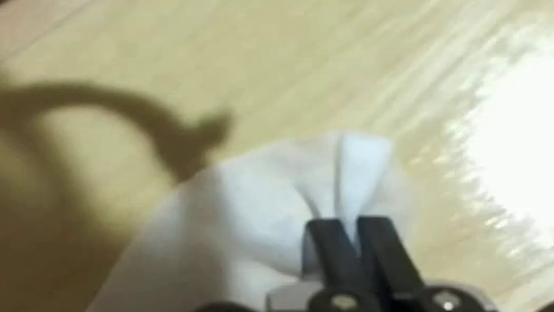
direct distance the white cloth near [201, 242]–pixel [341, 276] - 4.6 centimetres
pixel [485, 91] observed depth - 18.5 centimetres
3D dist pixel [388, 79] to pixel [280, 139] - 3.0 centimetres
